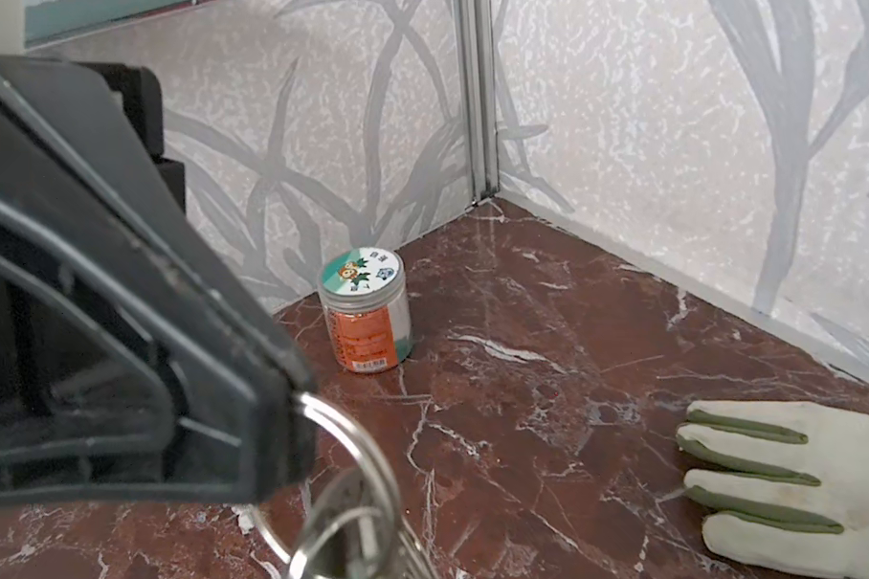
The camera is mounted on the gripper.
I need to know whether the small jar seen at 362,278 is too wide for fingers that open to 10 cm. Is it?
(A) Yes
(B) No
B
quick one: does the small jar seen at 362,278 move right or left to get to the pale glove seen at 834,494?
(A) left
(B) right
B
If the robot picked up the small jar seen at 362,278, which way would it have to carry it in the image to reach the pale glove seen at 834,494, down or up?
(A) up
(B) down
B
